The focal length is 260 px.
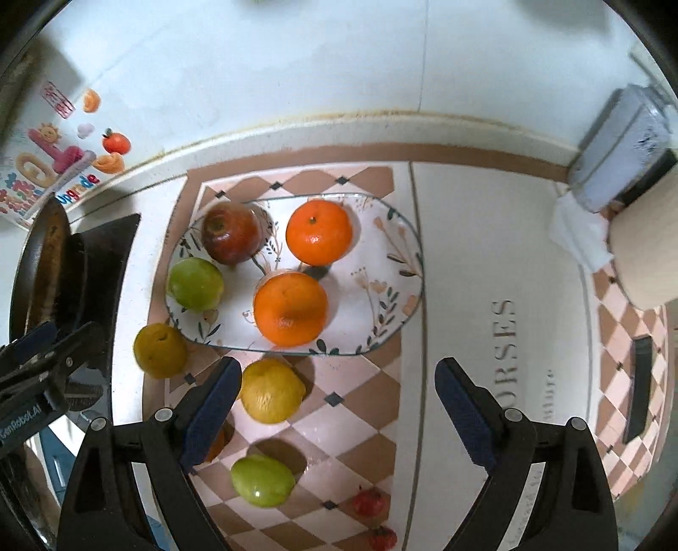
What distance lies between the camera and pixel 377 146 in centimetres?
30.0

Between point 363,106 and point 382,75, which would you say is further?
point 363,106

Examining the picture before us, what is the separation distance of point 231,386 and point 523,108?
398 mm

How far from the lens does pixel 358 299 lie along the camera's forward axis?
0.801 feet

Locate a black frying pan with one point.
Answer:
(43,263)

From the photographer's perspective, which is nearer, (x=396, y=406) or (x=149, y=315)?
(x=396, y=406)

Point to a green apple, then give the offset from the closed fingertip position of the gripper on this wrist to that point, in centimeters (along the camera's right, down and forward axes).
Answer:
[196,284], offset (-13.3, -4.0, 9.1)

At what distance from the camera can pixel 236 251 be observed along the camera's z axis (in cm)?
23.5

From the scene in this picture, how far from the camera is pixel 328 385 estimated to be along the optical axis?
233 millimetres

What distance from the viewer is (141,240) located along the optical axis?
0.32 metres

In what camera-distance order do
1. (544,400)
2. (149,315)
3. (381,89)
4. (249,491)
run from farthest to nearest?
(149,315) → (381,89) → (544,400) → (249,491)

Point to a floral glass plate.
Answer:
(394,250)

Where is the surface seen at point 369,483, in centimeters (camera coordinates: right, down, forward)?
(3.1, 18.9, 20.1)

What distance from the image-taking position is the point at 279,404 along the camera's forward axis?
0.19 metres

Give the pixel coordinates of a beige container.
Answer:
[648, 254]

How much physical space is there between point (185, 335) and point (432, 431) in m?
0.26

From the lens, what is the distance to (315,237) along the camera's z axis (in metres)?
0.22

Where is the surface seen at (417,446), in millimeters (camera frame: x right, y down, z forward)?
(75, 150, 206)

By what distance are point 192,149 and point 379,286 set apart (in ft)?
1.06

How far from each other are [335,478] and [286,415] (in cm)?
9.0

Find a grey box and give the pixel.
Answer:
(615, 157)

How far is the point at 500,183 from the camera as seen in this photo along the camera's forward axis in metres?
0.27

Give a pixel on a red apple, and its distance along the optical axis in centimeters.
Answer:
(231,238), 22.6 centimeters
